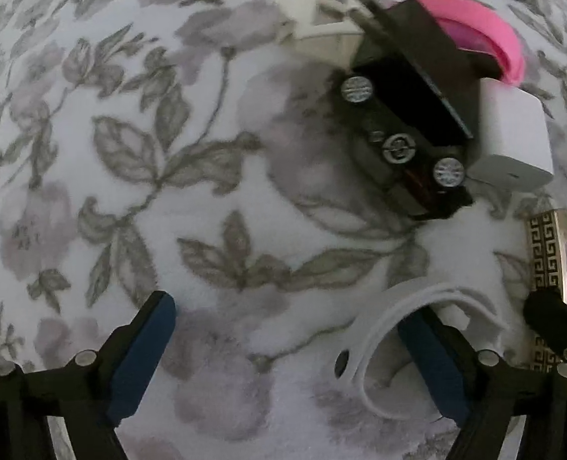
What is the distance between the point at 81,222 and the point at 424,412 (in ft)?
0.604

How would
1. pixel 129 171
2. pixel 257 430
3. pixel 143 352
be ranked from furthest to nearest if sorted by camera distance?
pixel 129 171
pixel 257 430
pixel 143 352

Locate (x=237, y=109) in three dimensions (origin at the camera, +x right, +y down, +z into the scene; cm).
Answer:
(-2.2, -5.6, 13.6)

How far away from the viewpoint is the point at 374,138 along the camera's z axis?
0.102m

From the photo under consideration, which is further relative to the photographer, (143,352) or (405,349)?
(405,349)

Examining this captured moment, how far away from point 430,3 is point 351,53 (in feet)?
0.156

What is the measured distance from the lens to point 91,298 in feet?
0.411

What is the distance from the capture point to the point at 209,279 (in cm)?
12.4

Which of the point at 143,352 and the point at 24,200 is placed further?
the point at 24,200

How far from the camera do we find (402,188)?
103 mm

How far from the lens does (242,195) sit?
5.08 inches

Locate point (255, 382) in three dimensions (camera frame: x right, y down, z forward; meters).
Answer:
(-0.012, 0.063, 0.116)

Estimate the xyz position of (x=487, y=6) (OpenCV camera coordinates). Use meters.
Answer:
(0.148, -0.158, 0.140)

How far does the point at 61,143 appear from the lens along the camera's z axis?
141mm

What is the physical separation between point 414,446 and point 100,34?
0.304 metres

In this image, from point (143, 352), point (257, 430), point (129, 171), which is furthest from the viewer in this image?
point (129, 171)

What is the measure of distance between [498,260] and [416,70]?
0.302 feet

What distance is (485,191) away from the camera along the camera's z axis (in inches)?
4.82

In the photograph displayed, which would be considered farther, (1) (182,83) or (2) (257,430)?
(1) (182,83)

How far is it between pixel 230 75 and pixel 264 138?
0.137ft

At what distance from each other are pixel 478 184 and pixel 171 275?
14.5 centimetres

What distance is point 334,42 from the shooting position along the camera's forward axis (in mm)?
126

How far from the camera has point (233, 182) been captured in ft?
0.427
